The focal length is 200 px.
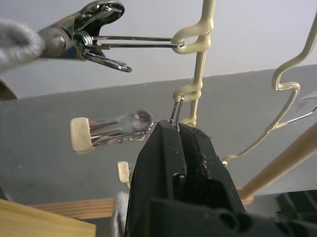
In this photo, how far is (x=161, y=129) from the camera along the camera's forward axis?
8.2 centimetres

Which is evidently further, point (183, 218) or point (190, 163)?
point (190, 163)

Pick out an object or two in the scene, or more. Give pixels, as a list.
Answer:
- metal clip (114, 128)

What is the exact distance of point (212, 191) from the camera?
65mm

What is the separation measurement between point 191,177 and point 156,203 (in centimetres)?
2.2

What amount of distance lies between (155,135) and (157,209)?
0.127 feet

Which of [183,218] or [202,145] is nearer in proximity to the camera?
[183,218]

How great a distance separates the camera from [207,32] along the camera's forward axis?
0.378 ft

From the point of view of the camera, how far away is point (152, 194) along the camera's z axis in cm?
6.2

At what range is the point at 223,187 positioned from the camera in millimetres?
63

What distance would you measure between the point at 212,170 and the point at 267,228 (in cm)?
2.2

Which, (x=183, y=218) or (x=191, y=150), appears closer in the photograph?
(x=183, y=218)

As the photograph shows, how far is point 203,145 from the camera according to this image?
7.6 cm

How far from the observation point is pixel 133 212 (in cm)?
6.3

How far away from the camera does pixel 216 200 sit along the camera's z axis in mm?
63

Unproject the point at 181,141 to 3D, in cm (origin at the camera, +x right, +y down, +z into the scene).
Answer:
(1.0, 1.0, 8.4)

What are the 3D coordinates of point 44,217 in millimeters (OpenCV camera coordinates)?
(-176, 155, 298)
